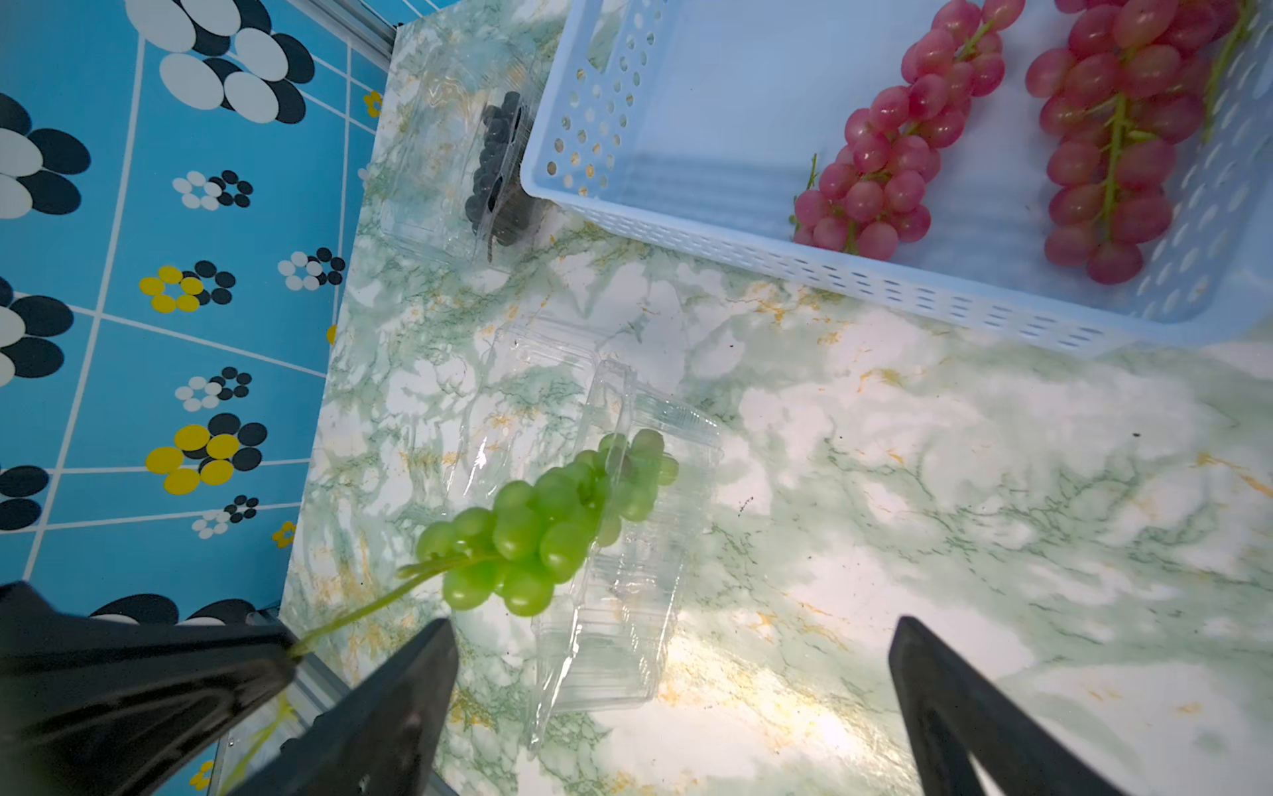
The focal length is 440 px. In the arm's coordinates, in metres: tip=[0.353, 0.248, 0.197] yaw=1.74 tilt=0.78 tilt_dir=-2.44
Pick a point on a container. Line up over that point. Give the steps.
Container: pixel (727, 87)
Going straight down, the gripper lands at: (808, 542)
Error right in the picture ≈ -0.039 m
Error up in the picture ≈ 0.290 m
Picture right, in the arm's axes = (cos(yaw), sin(yaw)) = (cos(1.74), sin(1.74)) = (-0.168, 0.986)
Picture up, in the arm's axes = (-sin(yaw), cos(yaw)) = (-0.986, -0.168)
Move = error right * picture right + error up * picture up = -0.039 * (-0.168, 0.986) + 0.290 * (-0.986, -0.168) = (-0.279, -0.087) m
Target = tip + move = (0.353, 0.248) + (-0.279, -0.087) = (0.074, 0.161) m
Distance to move = sqrt((-0.279)^2 + (-0.087)^2) = 0.292 m
Already lined up (within 0.02 m)? 0.292 >= 0.02, so no
